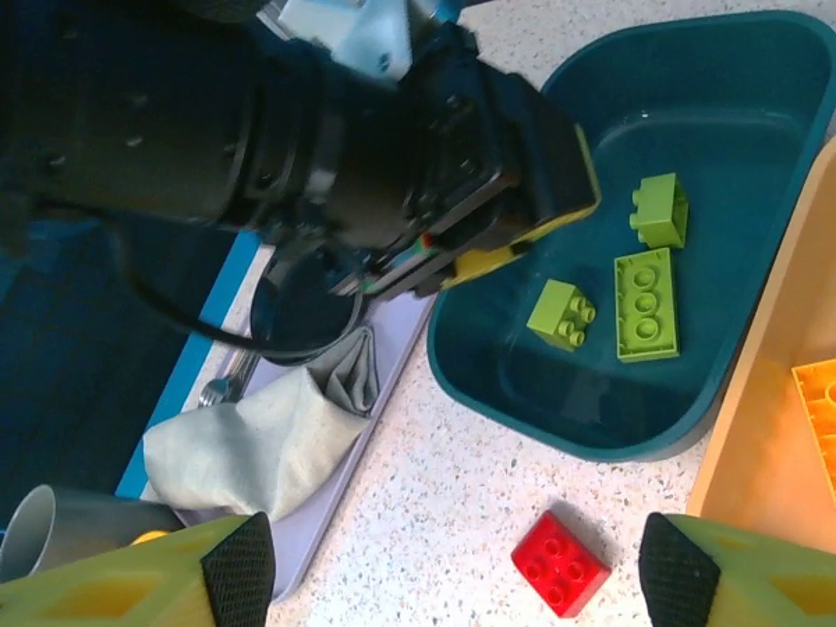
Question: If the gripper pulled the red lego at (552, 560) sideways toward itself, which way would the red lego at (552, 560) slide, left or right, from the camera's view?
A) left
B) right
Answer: A

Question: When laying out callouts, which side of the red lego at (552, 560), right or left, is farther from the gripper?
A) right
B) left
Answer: A

